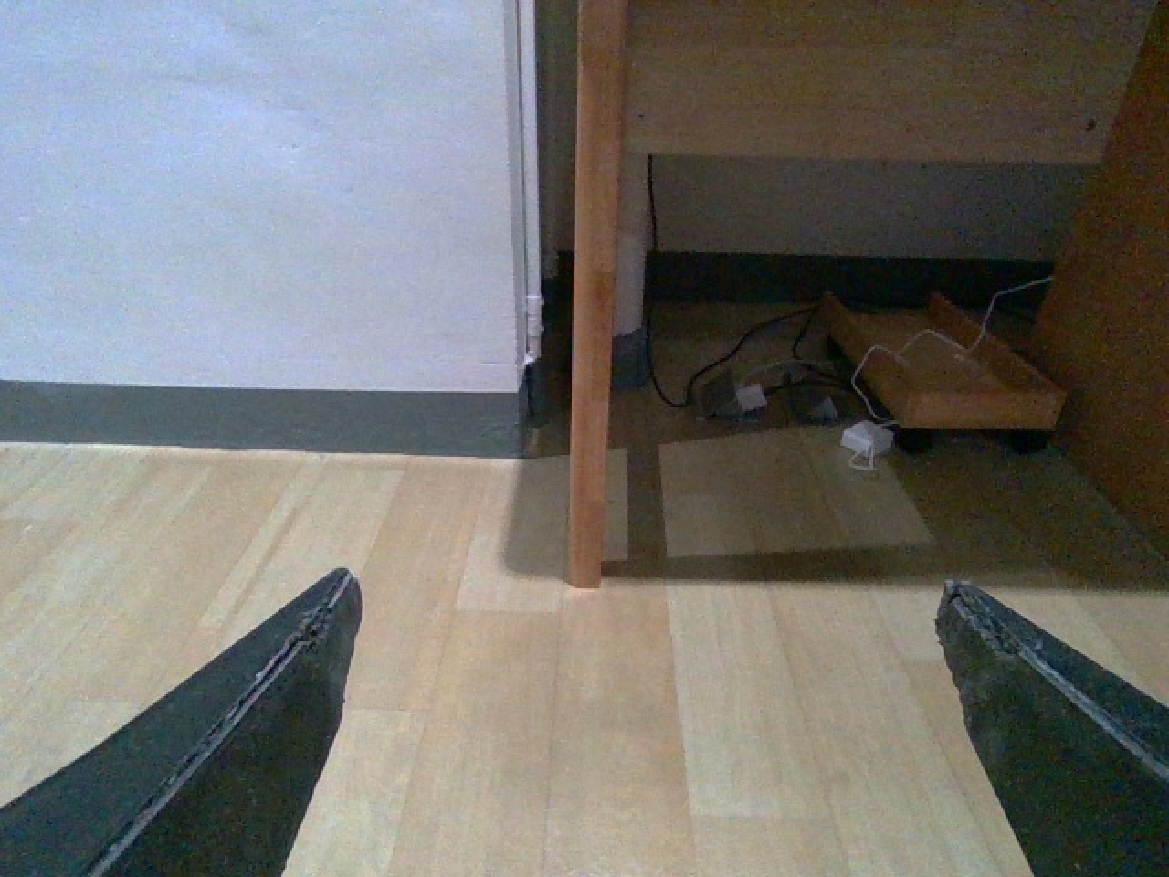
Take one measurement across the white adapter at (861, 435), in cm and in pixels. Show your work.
Real span ~ 7.0 cm
Opposite edges: (845, 428), (886, 448)
Apparent span = sqrt((886 - 845)**2 + (448 - 428)**2) = 46 px
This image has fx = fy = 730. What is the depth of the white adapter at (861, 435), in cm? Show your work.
Depth = focal length * real span / apparent span = 730 * 7.0 / 46 = 111.1 cm
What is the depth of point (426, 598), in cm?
85.3
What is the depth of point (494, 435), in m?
1.126
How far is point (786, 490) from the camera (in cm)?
104.9
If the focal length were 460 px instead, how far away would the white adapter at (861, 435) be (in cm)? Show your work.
Depth = focal length * real span / apparent span = 460 * 7.0 / 46 = 70.0 cm
